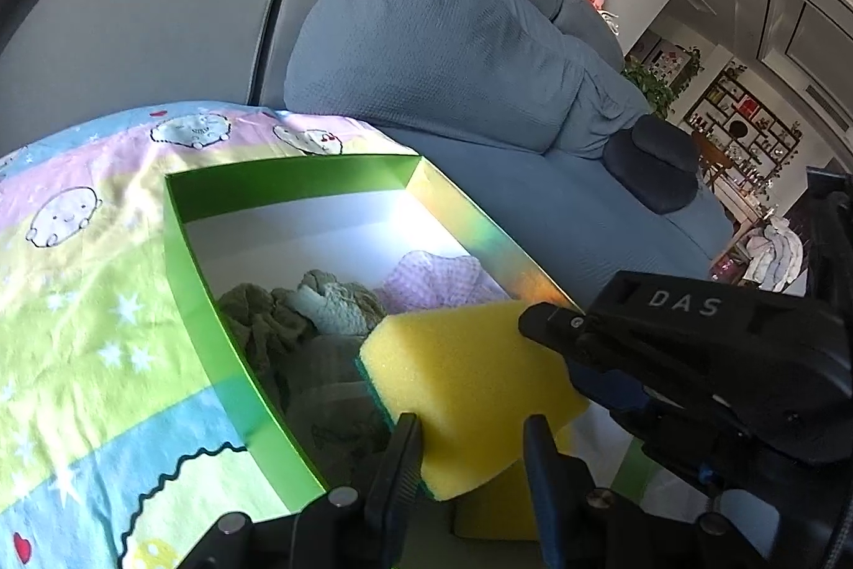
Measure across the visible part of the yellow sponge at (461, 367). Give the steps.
True size ≈ 6.5 cm
Opposite edges: (429, 310), (516, 463)
Size in the image = √((516 − 429)² + (463 − 310)²) = 176 px
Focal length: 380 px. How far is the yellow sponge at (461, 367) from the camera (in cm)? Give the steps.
Depth = focal length × true size / size in the image = 380 × 6.5 / 176 = 14.0 cm
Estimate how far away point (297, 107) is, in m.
0.43
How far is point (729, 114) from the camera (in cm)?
322.4
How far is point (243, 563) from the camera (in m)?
0.05
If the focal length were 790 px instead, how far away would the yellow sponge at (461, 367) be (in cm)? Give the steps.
Depth = focal length × true size / size in the image = 790 × 6.5 / 176 = 29.2 cm
